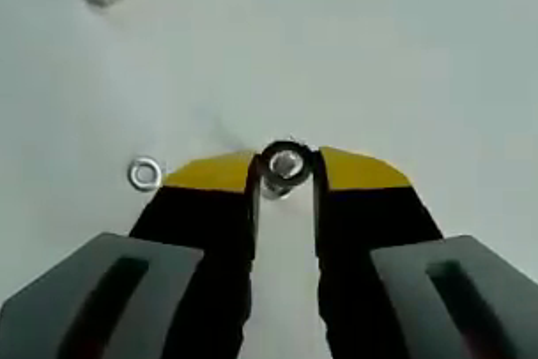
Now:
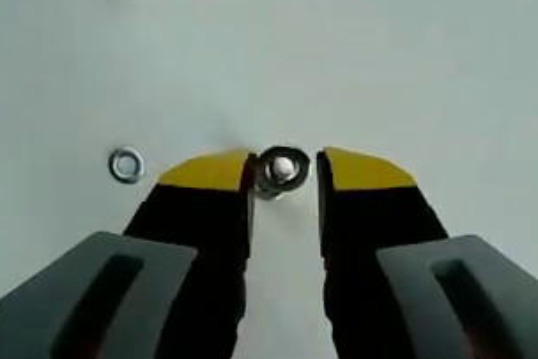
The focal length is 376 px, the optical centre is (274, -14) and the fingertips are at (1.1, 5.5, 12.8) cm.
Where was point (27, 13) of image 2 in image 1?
[40, 39]
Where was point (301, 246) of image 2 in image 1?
[304, 246]
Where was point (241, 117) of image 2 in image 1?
[245, 122]
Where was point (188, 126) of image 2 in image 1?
[193, 133]
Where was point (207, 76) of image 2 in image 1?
[212, 88]
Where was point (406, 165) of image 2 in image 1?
[400, 165]
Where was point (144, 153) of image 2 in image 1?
[160, 163]
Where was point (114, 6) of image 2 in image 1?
[122, 30]
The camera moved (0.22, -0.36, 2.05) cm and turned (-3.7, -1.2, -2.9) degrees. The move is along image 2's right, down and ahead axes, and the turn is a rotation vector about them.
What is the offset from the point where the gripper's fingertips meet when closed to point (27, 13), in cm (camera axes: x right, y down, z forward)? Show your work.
Match in image 1: (40, 39)
Lens distortion: too large to triangulate
Estimated depth: about 20.3 cm
Right of the camera: about -15.9 cm
Down from the camera: about 1.7 cm
Offset = (right, down, depth) - fingertips = (-15.9, 1.7, 20.3) - (1.1, 5.5, 12.8) = (-17.0, -3.8, 7.5) cm
Between the fingers? no
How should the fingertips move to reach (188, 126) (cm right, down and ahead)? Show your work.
Match in image 1: (193, 133)
Lens distortion: too large to triangulate
Estimated depth: about 18.1 cm
Right of the camera: about -4.4 cm
Down from the camera: about 7.3 cm
Offset = (right, down, depth) - fingertips = (-4.4, 7.3, 18.1) - (1.1, 5.5, 12.8) = (-5.5, 1.8, 5.3) cm
Between the fingers? no
